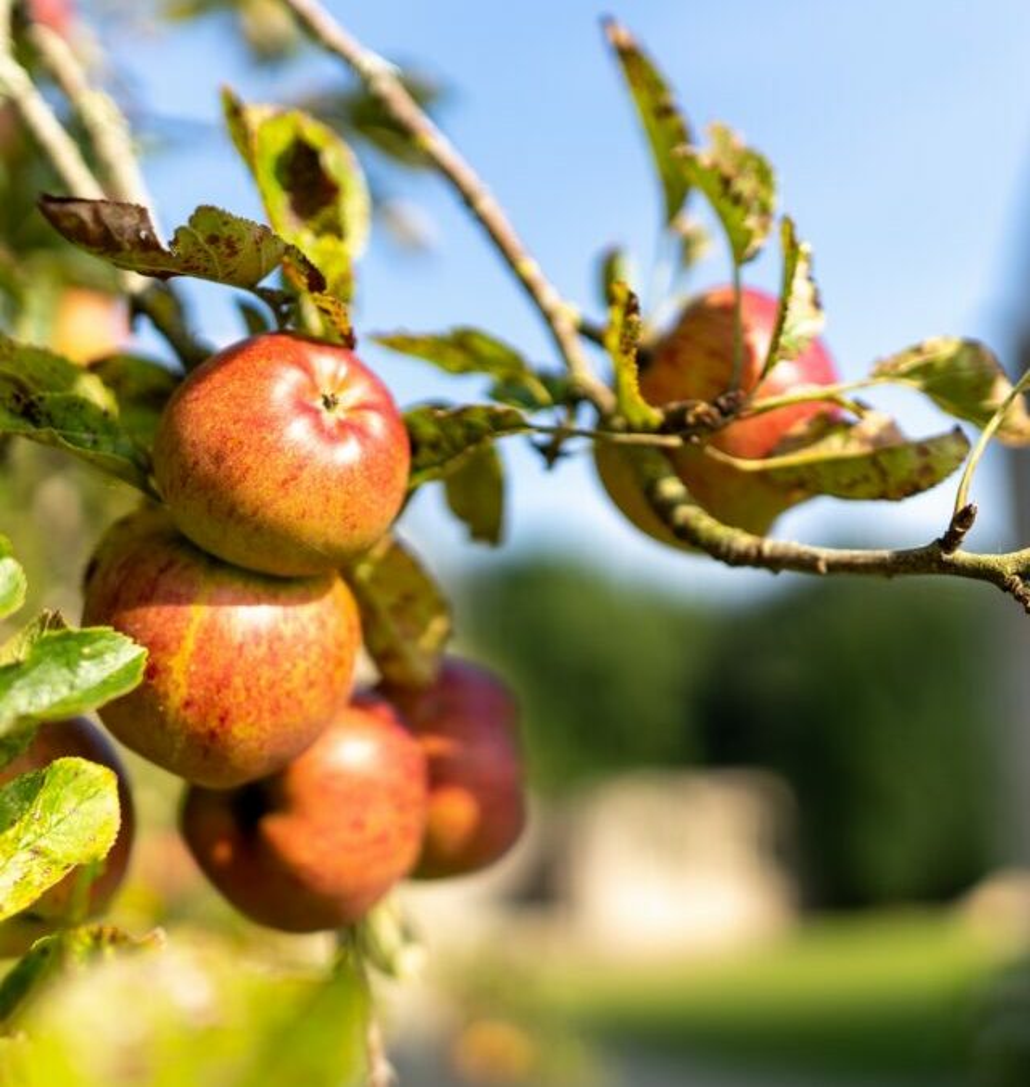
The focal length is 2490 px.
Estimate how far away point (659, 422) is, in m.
0.69
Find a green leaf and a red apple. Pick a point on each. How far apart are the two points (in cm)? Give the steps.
Green leaf: at (189, 245), depth ≈ 62.3 cm
Red apple: at (219, 654), depth ≈ 64.4 cm
Offset across the image ≈ 10.3 cm
Depth offset = 64.4 - 62.3 = 2.1 cm
Total distance = √(offset across the image² + depth offset²) = √(10.3² + 2.1²) = 10.5 cm
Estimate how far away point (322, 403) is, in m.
0.64
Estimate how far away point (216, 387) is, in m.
0.64
